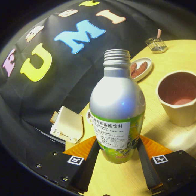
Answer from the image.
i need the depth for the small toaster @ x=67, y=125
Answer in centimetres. 35.4 centimetres
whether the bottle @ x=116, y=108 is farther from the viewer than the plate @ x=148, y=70 no
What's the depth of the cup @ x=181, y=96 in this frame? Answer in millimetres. 124 millimetres
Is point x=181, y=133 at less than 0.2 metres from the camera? yes
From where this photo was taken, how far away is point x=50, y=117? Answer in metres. 0.725 metres
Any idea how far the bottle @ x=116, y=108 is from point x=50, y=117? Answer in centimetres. 82.6 centimetres
